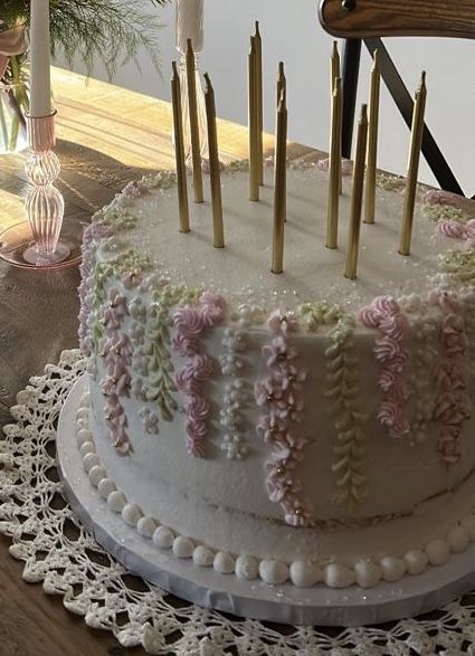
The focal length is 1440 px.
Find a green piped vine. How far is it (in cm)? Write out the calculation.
Location: (343, 401)
Opposite edges: (330, 305), (357, 509)
Apparent span = √((357 - 330)² + (509 - 305)²) = 206 px
Physical span ≈ 10.5 cm
Distance = focal length · physical span / apparent span = 1440 · 10.5 / 206 = 73.4 cm
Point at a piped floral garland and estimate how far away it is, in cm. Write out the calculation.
Location: (282, 419)
Opposite edges: (277, 312), (291, 524)
Apparent span = √((291 - 277)² + (524 - 312)²) = 212 px
Physical span ≈ 10.9 cm
Distance = focal length · physical span / apparent span = 1440 · 10.9 / 212 = 74.0 cm
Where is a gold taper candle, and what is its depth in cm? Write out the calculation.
Location: (412, 167)
Opposite edges: (404, 254), (424, 70)
Apparent span = √((424 - 404)² + (254 - 70)²) = 185 px
Physical span ≈ 9.9 cm
Distance = focal length · physical span / apparent span = 1440 · 9.9 / 185 = 77.1 cm
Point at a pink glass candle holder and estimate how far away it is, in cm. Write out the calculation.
Location: (44, 195)
Opposite edges: (40, 116), (46, 266)
Apparent span = √((46 - 40)² + (266 - 116)²) = 150 px
Physical span ≈ 11.2 cm
Distance = focal length · physical span / apparent span = 1440 · 11.2 / 150 = 107.5 cm
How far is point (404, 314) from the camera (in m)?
0.737
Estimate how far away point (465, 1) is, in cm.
115.5
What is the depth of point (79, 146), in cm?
125.2
